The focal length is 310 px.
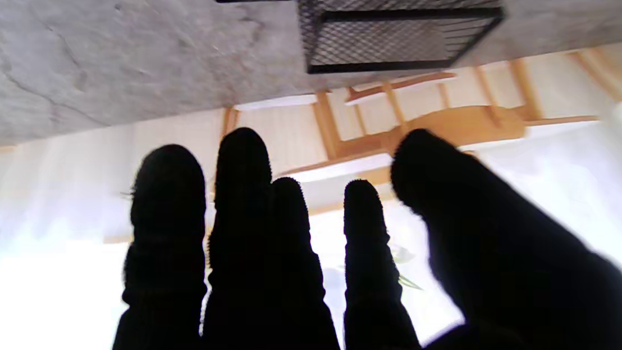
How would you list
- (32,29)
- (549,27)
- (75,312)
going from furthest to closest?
(549,27) > (75,312) > (32,29)

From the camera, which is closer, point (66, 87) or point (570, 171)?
point (66, 87)

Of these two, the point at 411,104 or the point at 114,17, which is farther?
the point at 411,104

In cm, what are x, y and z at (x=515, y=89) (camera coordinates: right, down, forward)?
(30.5, -12.8, 45.3)

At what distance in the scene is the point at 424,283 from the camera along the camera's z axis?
0.350 m

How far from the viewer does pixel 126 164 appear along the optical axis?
1.371 ft

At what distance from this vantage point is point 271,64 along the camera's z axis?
1.240 feet

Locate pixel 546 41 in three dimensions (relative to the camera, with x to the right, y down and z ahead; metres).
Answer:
(0.327, -0.186, 0.419)

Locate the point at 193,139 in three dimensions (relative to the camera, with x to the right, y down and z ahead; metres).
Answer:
(-0.167, -0.051, 0.437)

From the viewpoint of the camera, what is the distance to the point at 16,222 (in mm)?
381

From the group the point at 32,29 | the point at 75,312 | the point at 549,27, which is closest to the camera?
the point at 32,29

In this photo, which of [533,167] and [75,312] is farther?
[533,167]

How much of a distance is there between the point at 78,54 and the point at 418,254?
1.400ft

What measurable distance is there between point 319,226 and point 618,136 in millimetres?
442

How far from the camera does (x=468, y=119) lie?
0.429m

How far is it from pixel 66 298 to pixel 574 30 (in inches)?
28.58

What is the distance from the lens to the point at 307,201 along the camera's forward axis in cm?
40.2

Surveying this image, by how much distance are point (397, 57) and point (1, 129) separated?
0.587 meters

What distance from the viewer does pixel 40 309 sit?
0.351 meters

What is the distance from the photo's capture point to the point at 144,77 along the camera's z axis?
1.209 feet

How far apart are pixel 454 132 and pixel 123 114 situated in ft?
1.590

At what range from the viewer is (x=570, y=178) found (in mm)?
400

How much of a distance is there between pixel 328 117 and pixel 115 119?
327 mm
